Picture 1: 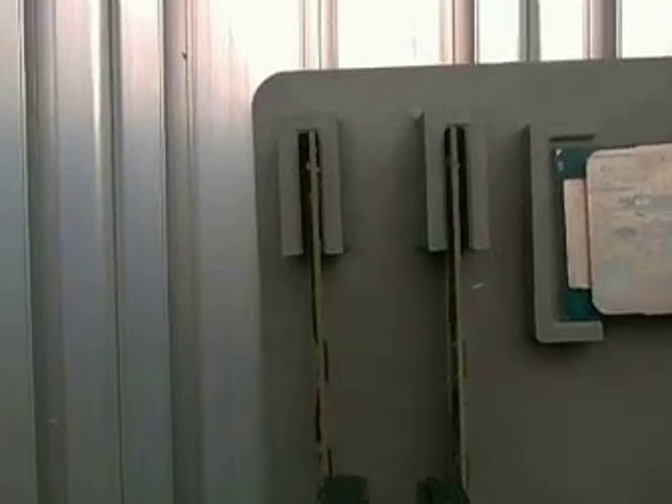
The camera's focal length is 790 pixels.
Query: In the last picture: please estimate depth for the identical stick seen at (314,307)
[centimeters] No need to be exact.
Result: Roughly 21 cm.
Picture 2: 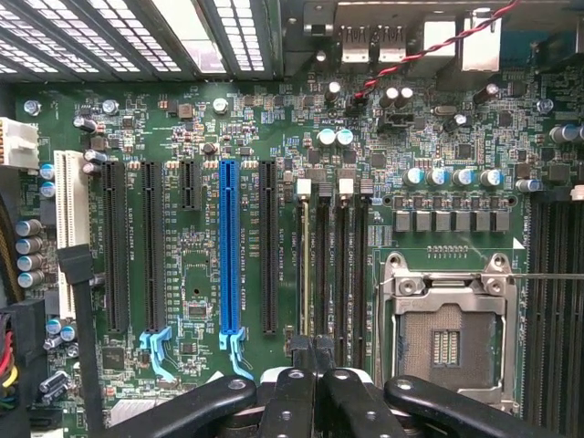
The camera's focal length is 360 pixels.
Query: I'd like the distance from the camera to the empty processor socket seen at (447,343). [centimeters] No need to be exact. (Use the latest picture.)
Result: Roughly 19 cm.
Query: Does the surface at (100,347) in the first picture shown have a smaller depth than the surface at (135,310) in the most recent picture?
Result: No.
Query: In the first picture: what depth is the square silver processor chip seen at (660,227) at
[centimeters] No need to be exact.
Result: Roughly 20 cm.
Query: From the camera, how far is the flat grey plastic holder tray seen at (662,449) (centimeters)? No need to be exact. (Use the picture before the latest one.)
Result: Roughly 22 cm.
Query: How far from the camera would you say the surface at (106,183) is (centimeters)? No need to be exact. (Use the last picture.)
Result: Roughly 18 cm.
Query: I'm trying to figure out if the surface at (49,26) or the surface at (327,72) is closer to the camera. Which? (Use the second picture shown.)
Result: The surface at (49,26).
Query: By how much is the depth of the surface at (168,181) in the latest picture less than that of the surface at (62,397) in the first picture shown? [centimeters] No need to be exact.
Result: 4 cm.
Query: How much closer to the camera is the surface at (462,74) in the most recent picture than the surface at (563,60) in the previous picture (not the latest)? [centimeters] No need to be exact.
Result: 5 cm.
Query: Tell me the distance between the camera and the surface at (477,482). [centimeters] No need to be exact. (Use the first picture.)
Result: Roughly 22 cm.
